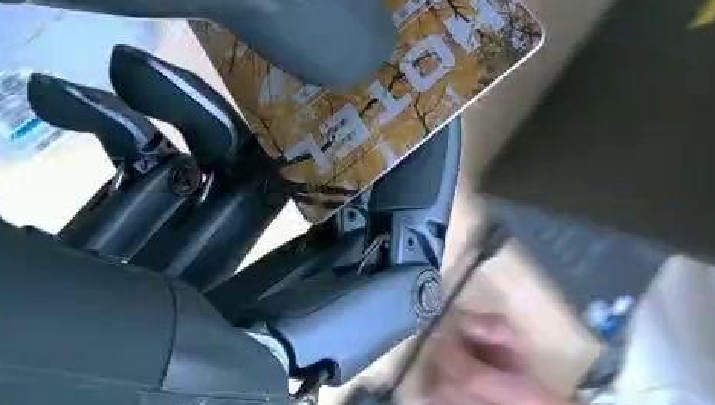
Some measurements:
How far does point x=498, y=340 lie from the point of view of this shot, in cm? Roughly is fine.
47 cm
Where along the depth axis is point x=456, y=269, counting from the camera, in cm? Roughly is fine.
47 cm
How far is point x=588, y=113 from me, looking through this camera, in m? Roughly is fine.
0.41 m
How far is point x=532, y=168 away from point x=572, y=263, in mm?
127 mm
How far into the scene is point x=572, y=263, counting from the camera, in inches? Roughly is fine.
20 in
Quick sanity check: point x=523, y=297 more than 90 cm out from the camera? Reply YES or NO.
NO
